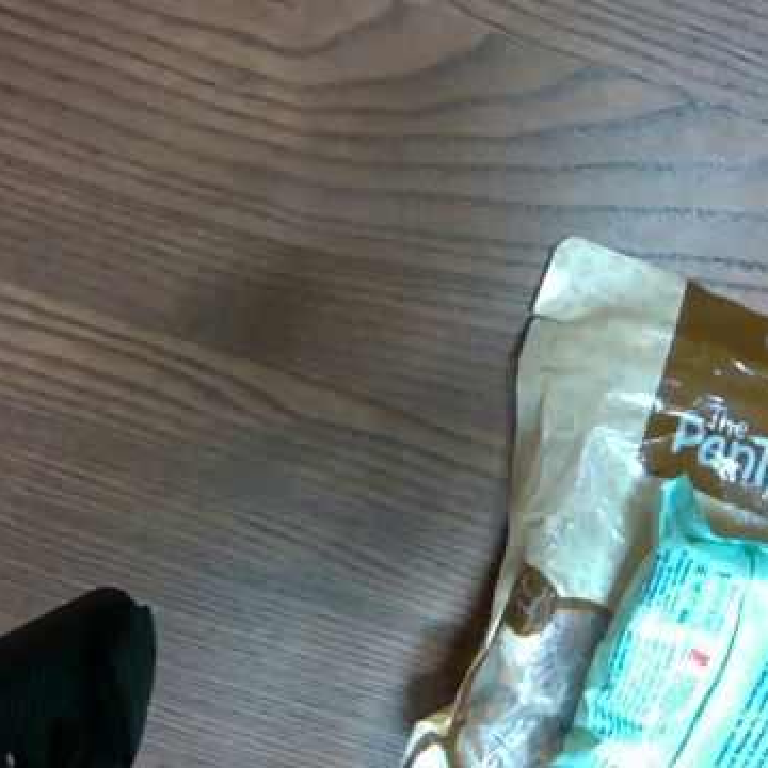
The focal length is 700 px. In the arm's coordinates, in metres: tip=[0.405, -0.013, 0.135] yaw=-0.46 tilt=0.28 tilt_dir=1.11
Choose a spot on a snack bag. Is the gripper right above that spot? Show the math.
Snack bag: pixel (728, 525)
Where the gripper would land: (471, 414)
Offset right in the image ≈ 0.076 m
Offset up in the image ≈ -0.026 m
Image right, in the arm's axes = (cos(yaw), sin(yaw)) = (cos(-0.46), sin(-0.46)) = (0.896, -0.444)
Image up, in the arm's axes = (-sin(yaw), cos(yaw)) = (0.444, 0.896)
Move = offset right × image right + offset up × image up = 0.076 × (0.896, -0.444) + (-0.026) × (0.444, 0.896) = (0.057, -0.057) m
Goal = tip + move = (0.405, -0.013) + (0.057, -0.057) = (0.462, -0.070) m
Distance to move = √(0.057² + (-0.057)²) = 0.081 m
Lined up (within 0.02 m)? 0.081 ≥ 0.02, so no
